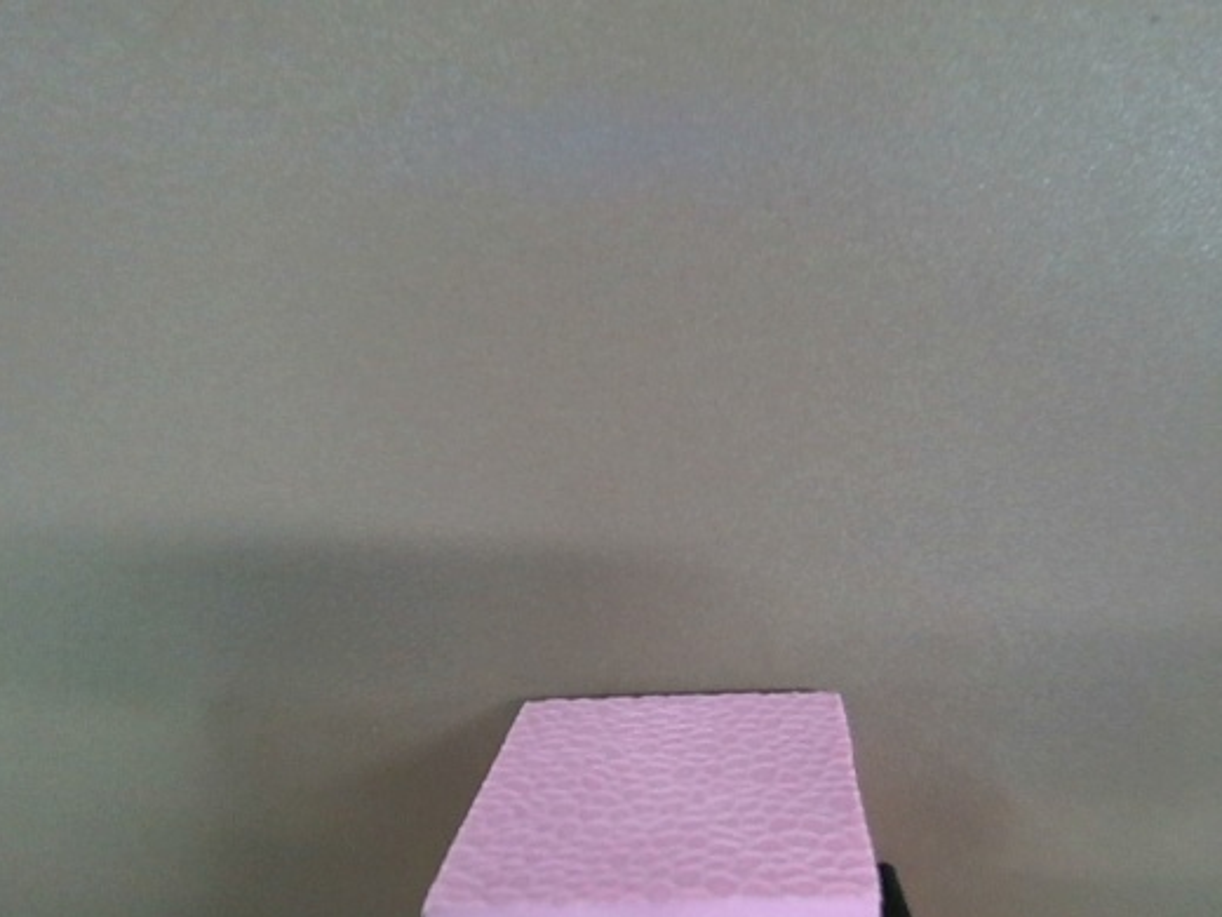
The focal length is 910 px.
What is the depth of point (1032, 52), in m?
0.160
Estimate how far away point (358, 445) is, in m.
0.179
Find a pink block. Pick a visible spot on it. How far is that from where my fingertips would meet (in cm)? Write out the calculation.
Where the fingertips would meet: at (679, 899), depth ~ 16.4 cm
Pink block: at (652, 906), depth ~ 11.9 cm
Forward = object depth - fingertip depth = 11.9 - 16.4 = -4.5 cm
Right of the fingertips ~ -0.1 cm
Down from the fingertips ~ -1.5 cm
Straight-line distance = sqrt(forward**2 + right**2 + down**2) = sqrt((-4.5)**2 + (-0.1)**2 + (-1.5)**2) = 4.7 cm
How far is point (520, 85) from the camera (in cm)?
16.4
